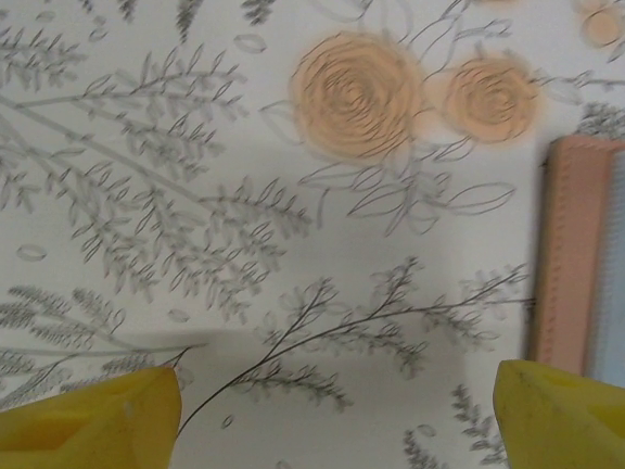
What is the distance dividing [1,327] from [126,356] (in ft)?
0.124

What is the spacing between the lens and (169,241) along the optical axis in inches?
4.99

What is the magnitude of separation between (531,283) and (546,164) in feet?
0.120

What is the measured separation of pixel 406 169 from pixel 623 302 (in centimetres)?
7.2

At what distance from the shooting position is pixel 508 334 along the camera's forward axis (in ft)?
0.404

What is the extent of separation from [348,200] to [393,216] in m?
0.014

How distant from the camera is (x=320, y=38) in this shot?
128mm

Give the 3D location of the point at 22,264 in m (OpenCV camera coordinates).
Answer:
(-0.086, 0.009, 0.127)

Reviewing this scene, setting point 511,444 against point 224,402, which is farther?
point 224,402

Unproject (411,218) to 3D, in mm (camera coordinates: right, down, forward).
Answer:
(30, -5, 125)

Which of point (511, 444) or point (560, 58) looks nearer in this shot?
point (511, 444)

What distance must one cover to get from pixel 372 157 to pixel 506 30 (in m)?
0.058

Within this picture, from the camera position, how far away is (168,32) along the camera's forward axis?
13.0 centimetres

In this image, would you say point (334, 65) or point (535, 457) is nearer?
point (535, 457)

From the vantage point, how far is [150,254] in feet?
0.416

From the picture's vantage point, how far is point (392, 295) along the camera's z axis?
12.5 centimetres

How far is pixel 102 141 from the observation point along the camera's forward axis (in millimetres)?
128

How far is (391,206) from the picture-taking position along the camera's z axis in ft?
0.412

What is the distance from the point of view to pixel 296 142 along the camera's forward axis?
0.417 ft

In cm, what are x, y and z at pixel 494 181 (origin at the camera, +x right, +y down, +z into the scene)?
(5.5, -1.6, 12.5)

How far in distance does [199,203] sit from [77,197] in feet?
0.119
